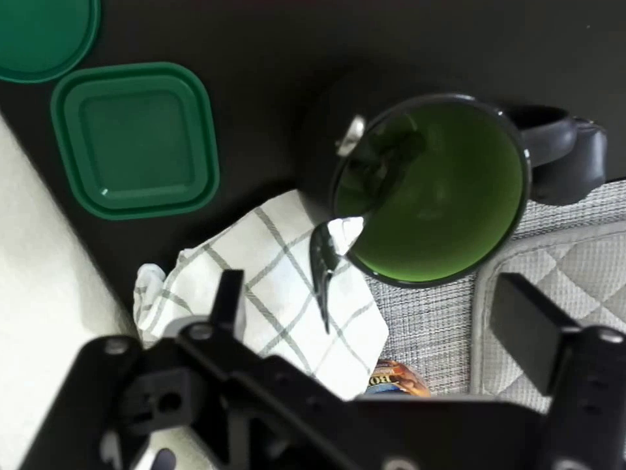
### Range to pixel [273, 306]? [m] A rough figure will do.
approx. 0.29 m

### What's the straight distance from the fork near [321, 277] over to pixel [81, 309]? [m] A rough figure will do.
approx. 0.15 m

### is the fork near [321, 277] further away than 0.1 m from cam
yes

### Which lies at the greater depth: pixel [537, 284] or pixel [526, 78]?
pixel [537, 284]

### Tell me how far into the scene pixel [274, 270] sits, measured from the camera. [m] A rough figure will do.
approx. 0.29 m

